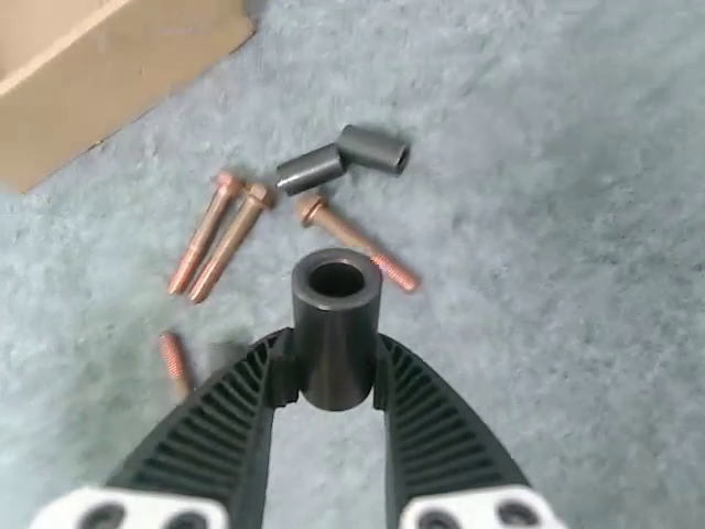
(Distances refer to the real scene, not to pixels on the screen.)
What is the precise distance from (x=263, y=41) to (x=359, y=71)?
63mm

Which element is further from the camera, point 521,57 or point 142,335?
point 142,335

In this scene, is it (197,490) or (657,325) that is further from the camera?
(657,325)

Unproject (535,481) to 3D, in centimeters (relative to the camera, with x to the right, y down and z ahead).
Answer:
(7.9, 9.8, 22.7)

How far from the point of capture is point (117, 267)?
298 millimetres

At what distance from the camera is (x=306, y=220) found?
258 millimetres

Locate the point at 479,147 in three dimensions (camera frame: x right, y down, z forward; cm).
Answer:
(5.9, -6.0, 25.1)

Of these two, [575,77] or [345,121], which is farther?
[345,121]

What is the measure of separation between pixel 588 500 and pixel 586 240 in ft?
0.382

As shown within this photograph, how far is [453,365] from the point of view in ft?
0.795

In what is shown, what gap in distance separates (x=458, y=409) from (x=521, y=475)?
1.9cm

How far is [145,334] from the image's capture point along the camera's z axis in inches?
11.31

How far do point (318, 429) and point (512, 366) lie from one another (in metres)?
0.102

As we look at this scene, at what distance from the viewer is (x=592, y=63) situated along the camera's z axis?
242 mm

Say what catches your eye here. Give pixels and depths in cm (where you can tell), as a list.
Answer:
- copper bolt (354, 240)
- dark sleeve (335, 326): 10.6 cm

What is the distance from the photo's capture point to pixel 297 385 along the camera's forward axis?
0.125 meters

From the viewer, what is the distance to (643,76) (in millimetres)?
235

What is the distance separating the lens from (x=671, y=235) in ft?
0.740
